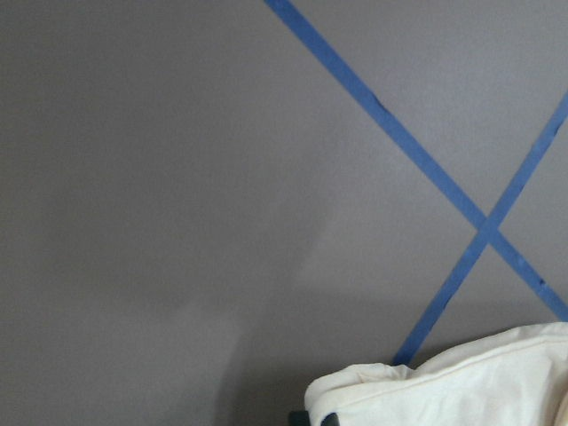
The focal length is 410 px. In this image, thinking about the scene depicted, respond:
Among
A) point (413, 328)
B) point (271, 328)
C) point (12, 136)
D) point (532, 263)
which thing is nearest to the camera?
point (12, 136)

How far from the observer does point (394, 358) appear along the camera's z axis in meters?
0.22

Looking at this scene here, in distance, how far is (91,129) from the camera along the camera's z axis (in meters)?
0.17

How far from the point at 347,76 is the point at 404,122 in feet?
0.13

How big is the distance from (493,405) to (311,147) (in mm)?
179

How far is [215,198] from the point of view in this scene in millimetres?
189

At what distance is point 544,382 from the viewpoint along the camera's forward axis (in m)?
0.25

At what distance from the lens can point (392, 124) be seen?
0.21 meters

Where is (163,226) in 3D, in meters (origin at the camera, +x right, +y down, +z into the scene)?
(-0.053, 0.005, 0.183)

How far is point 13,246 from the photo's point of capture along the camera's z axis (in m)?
0.16

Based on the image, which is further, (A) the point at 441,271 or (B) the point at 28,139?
(A) the point at 441,271

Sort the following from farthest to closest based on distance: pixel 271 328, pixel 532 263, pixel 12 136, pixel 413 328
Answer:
pixel 532 263 → pixel 413 328 → pixel 271 328 → pixel 12 136

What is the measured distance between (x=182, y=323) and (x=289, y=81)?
0.12 meters

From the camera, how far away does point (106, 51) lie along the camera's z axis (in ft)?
0.58

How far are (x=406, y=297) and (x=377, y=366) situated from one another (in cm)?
3.9

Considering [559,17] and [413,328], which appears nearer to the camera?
[413,328]

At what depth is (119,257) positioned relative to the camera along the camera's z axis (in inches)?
7.01

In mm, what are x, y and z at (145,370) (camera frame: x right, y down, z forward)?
(-61, 68, 181)

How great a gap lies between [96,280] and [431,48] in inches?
8.10

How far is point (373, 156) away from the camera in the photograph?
210mm

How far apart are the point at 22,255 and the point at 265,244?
10.1 centimetres

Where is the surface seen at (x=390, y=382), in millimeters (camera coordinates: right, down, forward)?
(53, 83, 207)

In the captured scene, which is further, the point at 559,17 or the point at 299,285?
the point at 559,17
